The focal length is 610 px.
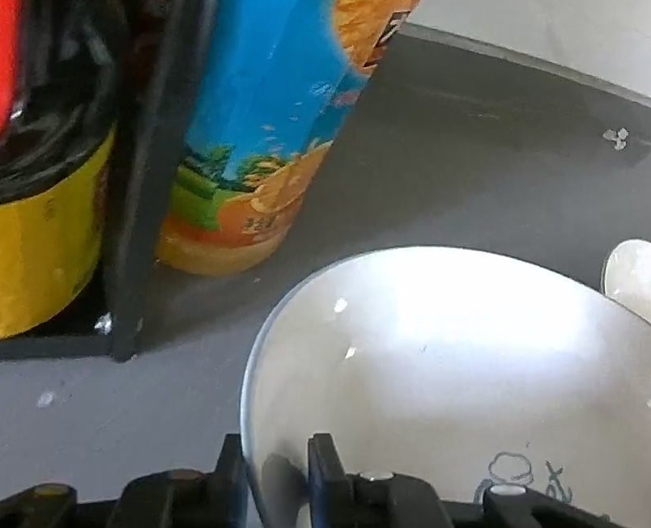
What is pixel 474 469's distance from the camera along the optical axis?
0.17m

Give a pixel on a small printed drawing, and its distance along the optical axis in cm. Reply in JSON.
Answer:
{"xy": [511, 469], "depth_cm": 17.7}

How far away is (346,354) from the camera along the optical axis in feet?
0.59

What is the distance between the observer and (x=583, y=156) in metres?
0.51

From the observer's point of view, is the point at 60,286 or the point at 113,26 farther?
the point at 60,286

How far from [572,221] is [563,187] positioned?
0.04m

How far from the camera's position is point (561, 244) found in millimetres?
419

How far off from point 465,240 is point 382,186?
62 mm

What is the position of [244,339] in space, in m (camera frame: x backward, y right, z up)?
(-0.276, -0.037, -0.035)

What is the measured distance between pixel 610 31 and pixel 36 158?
1.599ft

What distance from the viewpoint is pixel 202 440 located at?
0.792ft

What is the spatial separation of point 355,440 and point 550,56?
428 millimetres

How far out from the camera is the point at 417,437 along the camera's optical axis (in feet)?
0.57

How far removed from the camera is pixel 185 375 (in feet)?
0.84

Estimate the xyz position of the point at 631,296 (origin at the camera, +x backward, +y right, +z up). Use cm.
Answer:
(-40.3, 22.5, -2.0)

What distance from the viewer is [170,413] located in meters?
0.24

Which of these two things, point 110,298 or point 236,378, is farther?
point 236,378

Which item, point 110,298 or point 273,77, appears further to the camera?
point 110,298
